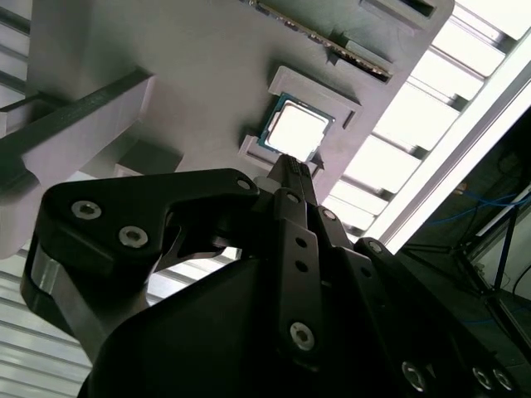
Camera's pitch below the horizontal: 56 deg
